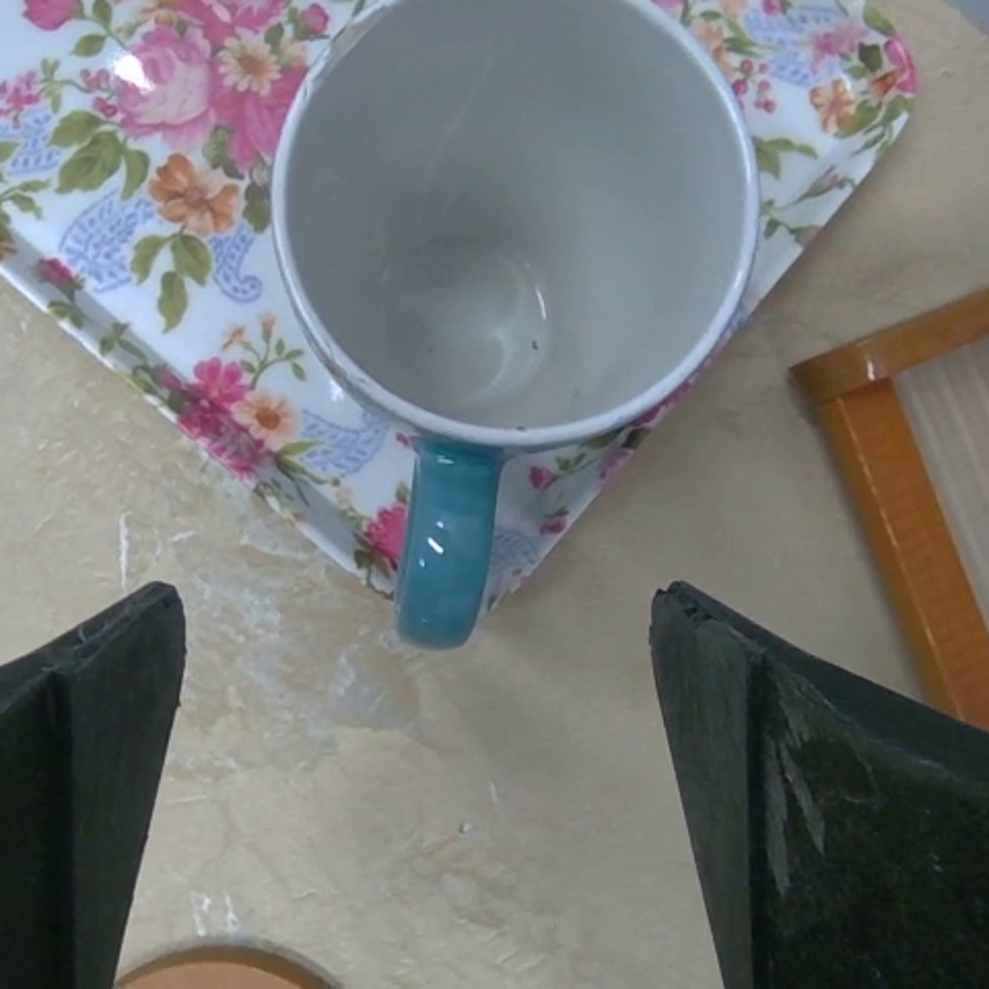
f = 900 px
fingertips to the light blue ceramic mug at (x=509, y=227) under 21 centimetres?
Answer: Yes.
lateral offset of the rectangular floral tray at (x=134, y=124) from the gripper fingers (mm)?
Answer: left 79
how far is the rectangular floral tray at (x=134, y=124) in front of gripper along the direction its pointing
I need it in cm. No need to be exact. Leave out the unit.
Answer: 15
